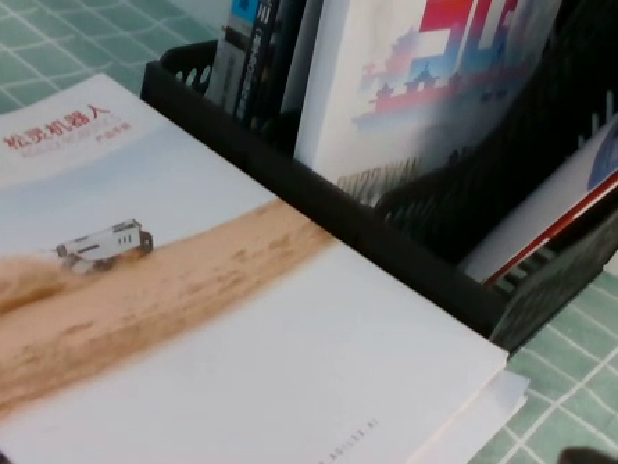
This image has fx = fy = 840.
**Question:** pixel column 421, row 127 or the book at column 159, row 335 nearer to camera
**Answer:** The book at column 159, row 335.

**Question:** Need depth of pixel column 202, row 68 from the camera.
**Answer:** Approximately 513 millimetres.

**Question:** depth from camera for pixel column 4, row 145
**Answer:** Approximately 413 millimetres.

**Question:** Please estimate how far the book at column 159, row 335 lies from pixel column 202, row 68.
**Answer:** Approximately 222 millimetres.

